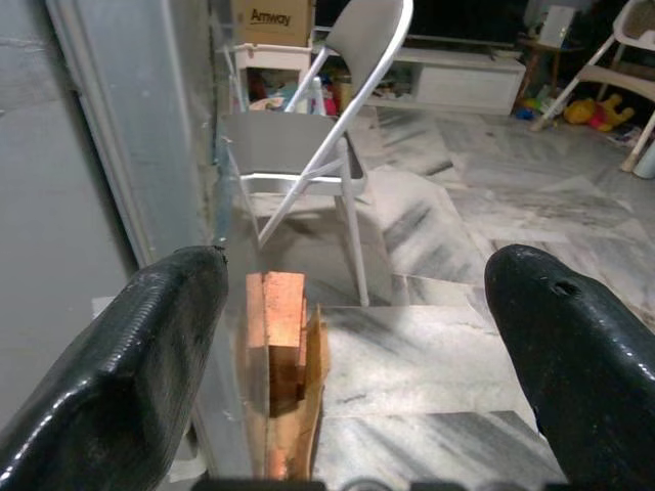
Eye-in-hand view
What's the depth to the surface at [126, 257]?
21.5 centimetres
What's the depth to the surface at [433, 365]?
98.6 centimetres
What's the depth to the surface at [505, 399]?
93.6 centimetres
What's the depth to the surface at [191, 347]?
8.1 centimetres
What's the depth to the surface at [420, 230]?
140.5 centimetres
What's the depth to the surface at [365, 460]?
80.4 centimetres
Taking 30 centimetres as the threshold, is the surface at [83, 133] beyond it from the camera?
No
